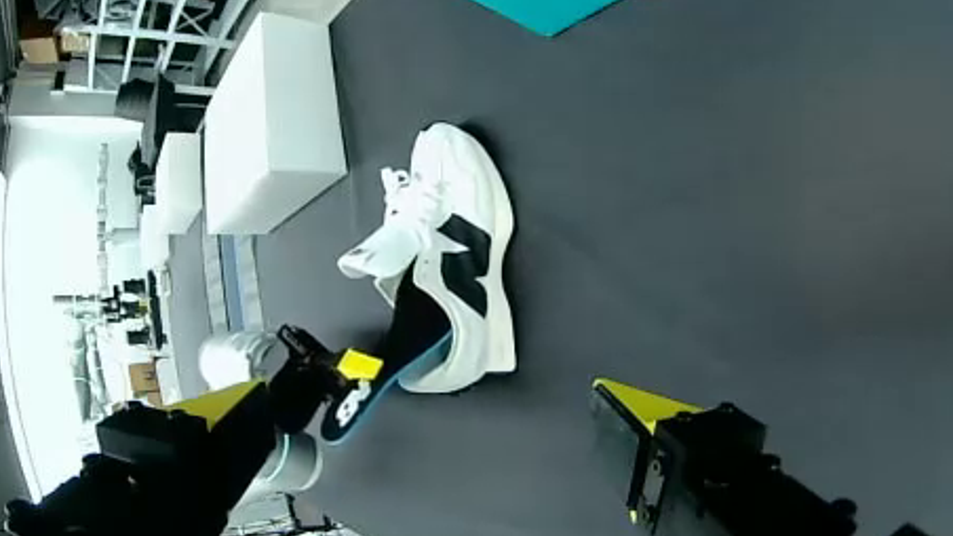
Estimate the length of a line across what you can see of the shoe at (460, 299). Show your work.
True size ~ 24.3 cm
Endpoints: (394, 171), (498, 372)
Apparent size = sqrt((498 - 394)**2 + (372 - 171)**2) = 226 px
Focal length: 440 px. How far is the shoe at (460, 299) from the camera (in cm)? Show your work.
Depth = focal length * true size / apparent size = 440 * 24.3 / 226 = 47.3 cm
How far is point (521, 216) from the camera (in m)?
0.455
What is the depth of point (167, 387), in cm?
364.8
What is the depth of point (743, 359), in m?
0.284
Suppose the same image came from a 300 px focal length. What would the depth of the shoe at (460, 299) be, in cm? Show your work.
Depth = focal length * true size / apparent size = 300 * 24.3 / 226 = 32.3 cm
